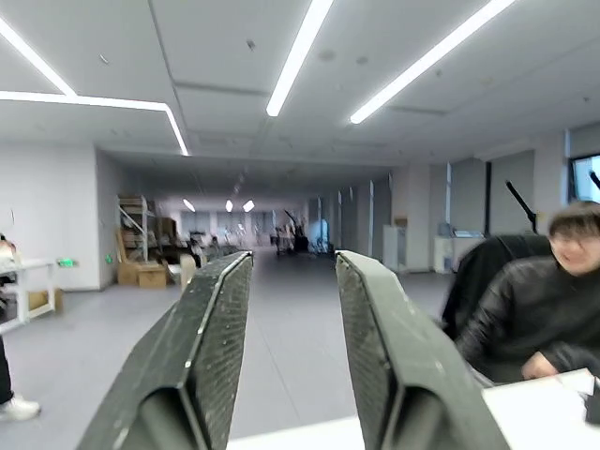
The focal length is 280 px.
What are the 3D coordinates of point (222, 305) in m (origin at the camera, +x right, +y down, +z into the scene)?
(-0.018, 0.015, 0.070)

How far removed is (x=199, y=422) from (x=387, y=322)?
0.043m

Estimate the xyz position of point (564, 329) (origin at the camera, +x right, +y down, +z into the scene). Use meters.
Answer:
(0.903, 0.288, 0.952)

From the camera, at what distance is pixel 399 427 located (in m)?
0.057

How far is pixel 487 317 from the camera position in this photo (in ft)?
3.708

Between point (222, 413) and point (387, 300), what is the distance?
0.155 feet

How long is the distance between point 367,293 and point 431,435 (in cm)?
2.9

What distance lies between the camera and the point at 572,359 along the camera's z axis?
889mm

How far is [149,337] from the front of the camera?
60 millimetres

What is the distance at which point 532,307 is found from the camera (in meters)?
1.025

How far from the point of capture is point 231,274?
7.7cm

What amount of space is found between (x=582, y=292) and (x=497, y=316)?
10.57 inches

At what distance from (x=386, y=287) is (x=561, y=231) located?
1152 millimetres

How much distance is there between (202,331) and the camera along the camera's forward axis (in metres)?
0.060

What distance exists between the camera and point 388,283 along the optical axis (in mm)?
70

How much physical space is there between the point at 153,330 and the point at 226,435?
0.108 ft

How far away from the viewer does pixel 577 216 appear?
869 mm

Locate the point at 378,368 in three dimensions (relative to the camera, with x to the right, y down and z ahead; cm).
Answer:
(1.7, 2.6, 6.0)
